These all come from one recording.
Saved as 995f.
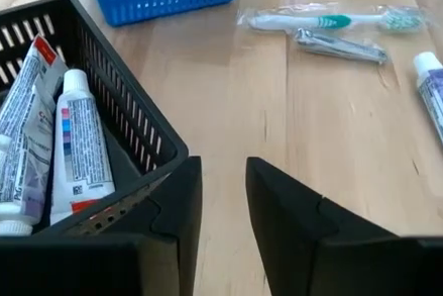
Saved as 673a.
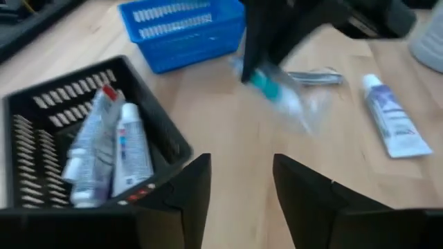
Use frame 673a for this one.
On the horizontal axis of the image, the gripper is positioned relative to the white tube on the left.
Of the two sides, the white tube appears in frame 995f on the left.
